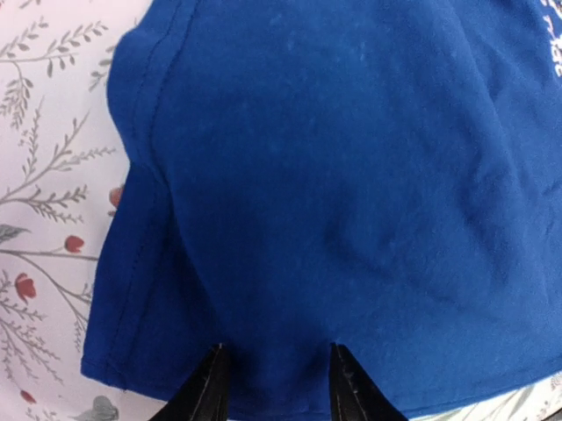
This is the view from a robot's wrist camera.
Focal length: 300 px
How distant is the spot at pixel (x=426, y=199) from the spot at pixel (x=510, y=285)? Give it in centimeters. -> 6.9
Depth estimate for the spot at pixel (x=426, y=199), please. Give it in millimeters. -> 101
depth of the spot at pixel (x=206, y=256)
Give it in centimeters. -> 9.1
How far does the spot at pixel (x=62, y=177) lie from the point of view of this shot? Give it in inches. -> 3.4
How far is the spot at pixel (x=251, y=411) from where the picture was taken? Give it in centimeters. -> 9.5
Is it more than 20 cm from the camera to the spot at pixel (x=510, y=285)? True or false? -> False.
